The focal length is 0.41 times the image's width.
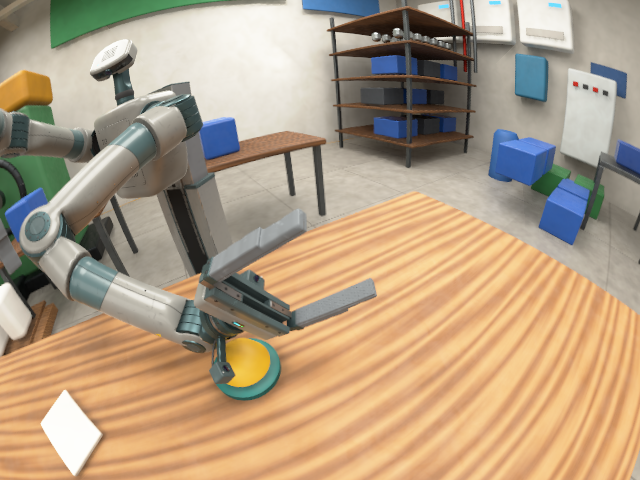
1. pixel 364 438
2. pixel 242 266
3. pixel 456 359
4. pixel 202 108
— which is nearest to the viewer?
pixel 242 266

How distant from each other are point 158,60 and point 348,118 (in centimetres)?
403.7

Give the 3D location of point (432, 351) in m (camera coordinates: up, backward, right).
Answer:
(-0.199, -0.408, 0.201)

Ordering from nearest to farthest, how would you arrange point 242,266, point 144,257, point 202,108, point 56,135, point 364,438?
point 242,266, point 364,438, point 56,135, point 144,257, point 202,108

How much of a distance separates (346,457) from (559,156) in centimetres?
542.0

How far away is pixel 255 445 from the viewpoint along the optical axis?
29.3 cm

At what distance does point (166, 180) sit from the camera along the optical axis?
66.8 cm

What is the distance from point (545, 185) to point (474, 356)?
3739 millimetres

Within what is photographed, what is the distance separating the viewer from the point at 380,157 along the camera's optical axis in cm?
416.4

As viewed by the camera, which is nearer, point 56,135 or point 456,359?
point 456,359

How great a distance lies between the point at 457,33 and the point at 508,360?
204.17 inches

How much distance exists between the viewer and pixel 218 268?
250 millimetres

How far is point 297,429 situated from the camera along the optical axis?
1.038 ft

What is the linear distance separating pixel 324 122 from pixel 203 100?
250.5cm

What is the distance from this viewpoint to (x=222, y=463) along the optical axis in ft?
0.86

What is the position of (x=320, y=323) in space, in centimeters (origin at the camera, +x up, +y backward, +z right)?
(-16.3, -49.3, 0.1)

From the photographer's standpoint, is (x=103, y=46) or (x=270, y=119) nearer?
(x=103, y=46)

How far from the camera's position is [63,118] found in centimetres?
239.2

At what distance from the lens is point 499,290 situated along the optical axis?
50.1 cm

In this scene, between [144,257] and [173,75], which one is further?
[173,75]

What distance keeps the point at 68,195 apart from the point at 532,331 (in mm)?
923

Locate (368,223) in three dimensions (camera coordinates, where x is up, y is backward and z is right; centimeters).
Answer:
(5.1, -80.1, 15.1)

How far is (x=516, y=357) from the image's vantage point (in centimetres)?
35.4
